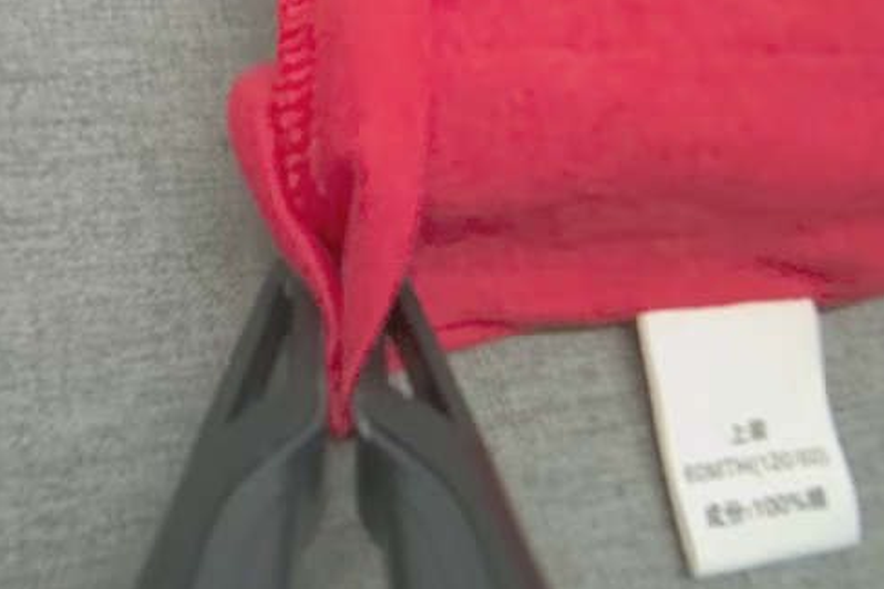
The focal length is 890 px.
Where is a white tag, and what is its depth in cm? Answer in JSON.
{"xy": [760, 482], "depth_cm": 11.3}
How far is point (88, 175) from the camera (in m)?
0.111
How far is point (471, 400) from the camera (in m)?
0.111
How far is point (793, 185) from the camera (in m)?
0.111
